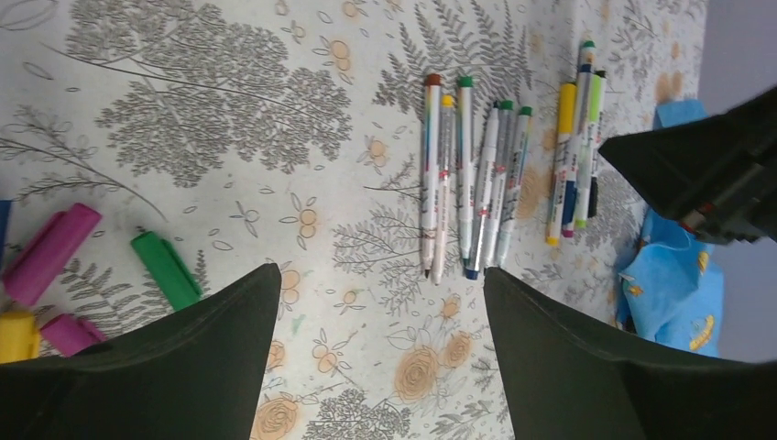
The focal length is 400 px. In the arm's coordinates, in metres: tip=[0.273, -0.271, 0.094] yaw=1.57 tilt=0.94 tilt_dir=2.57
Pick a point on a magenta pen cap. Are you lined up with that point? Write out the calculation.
Magenta pen cap: at (36, 266)
Spot straight below the gripper: (292, 241)
Offset right in the picture ≈ -0.107 m
Offset up in the picture ≈ 0.003 m
Picture right, in the arm's axes = (cos(yaw), sin(yaw)) = (cos(1.57), sin(1.57)) = (0.001, 1.000)
Picture up, in the arm's axes = (-sin(yaw), cos(yaw)) = (-1.000, 0.001)
Move = offset right * picture right + offset up * picture up = -0.107 * (0.001, 1.000) + 0.003 * (-1.000, 0.001) = (-0.003, -0.107) m
Target = tip + move = (0.273, -0.271) + (-0.003, -0.107) = (0.270, -0.378) m
Distance to move = sqrt((-0.003)^2 + (-0.107)^2) = 0.107 m
Lined up (within 0.02 m)? 0.107 >= 0.02, so no
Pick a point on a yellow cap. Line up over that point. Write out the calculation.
Yellow cap: at (567, 92)
Spot straight below the gripper: (292, 241)
Offset right in the picture ≈ 0.246 m
Offset up in the picture ≈ 0.109 m
Picture right, in the arm's axes = (cos(yaw), sin(yaw)) = (cos(1.57), sin(1.57)) = (0.001, 1.000)
Picture up, in the arm's axes = (-sin(yaw), cos(yaw)) = (-1.000, 0.001)
Move = offset right * picture right + offset up * picture up = 0.246 * (0.001, 1.000) + 0.109 * (-1.000, 0.001) = (-0.109, 0.246) m
Target = tip + move = (0.273, -0.271) + (-0.109, 0.246) = (0.164, -0.025) m
Distance to move = sqrt((-0.109)^2 + 0.246^2) = 0.269 m
Lined up to begin with (within 0.02 m)? 0.269 >= 0.02, so no
